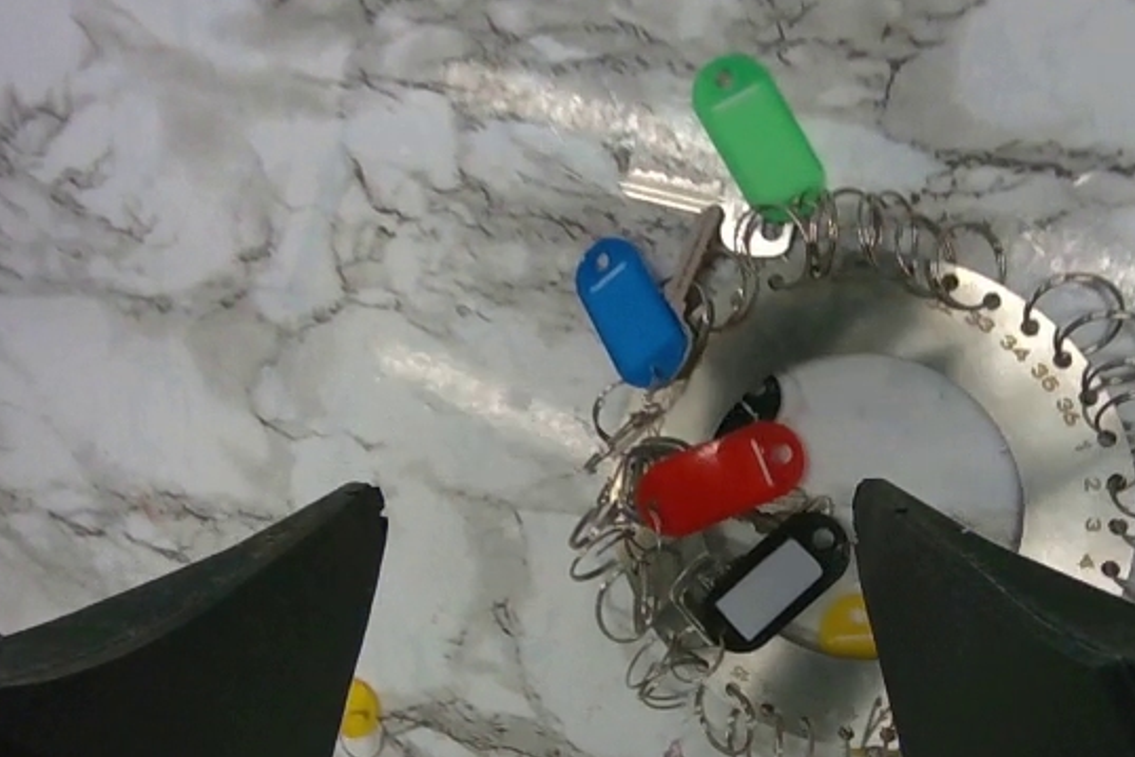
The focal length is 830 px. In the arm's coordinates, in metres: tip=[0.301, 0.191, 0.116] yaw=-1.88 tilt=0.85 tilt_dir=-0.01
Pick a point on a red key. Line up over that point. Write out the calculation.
Red key: at (747, 469)
Going straight down, the gripper lands at: (728, 437)
Error right in the picture: about 0.006 m
Error up in the picture: about -0.009 m
Picture right, in the arm's axes = (cos(yaw), sin(yaw)) = (cos(-1.88), sin(-1.88)) = (-0.304, -0.953)
Picture up, in the arm's axes = (-sin(yaw), cos(yaw)) = (0.953, -0.304)
Move = error right * picture right + error up * picture up = 0.006 * (-0.304, -0.953) + (-0.009) * (0.953, -0.304) = (-0.010, -0.003) m
New position = tip + move = (0.301, 0.191) + (-0.010, -0.003) = (0.291, 0.188) m
Length of the move = sqrt((-0.010)^2 + (-0.003)^2) = 0.010 m
Lined up already (within 0.02 m)? 0.010 < 0.02, so yes
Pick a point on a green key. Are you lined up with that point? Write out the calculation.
Green key: at (741, 110)
Going straight down, the gripper lands at: (728, 437)
Error right in the picture: about 0.005 m
Error up in the picture: about 0.090 m
Picture right, in the arm's axes = (cos(yaw), sin(yaw)) = (cos(-1.88), sin(-1.88)) = (-0.304, -0.953)
Picture up, in the arm's axes = (-sin(yaw), cos(yaw)) = (0.953, -0.304)
Move = error right * picture right + error up * picture up = 0.005 * (-0.304, -0.953) + 0.090 * (0.953, -0.304) = (0.084, -0.032) m
New position = tip + move = (0.301, 0.191) + (0.084, -0.032) = (0.385, 0.159) m
Length of the move = sqrt(0.084^2 + (-0.032)^2) = 0.090 m
Lined up (within 0.02 m)? 0.090 >= 0.02, so no
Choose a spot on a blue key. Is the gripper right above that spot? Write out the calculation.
Blue key: at (638, 327)
Going straight down, the gripper lands at: (728, 437)
Error right in the picture: about -0.024 m
Error up in the picture: about 0.031 m
Picture right, in the arm's axes = (cos(yaw), sin(yaw)) = (cos(-1.88), sin(-1.88)) = (-0.304, -0.953)
Picture up, in the arm's axes = (-sin(yaw), cos(yaw)) = (0.953, -0.304)
Move = error right * picture right + error up * picture up = -0.024 * (-0.304, -0.953) + 0.031 * (0.953, -0.304) = (0.037, 0.013) m
New position = tip + move = (0.301, 0.191) + (0.037, 0.013) = (0.338, 0.204) m
Length of the move = sqrt(0.037^2 + 0.013^2) = 0.039 m
Lined up (within 0.02 m)? 0.039 >= 0.02, so no
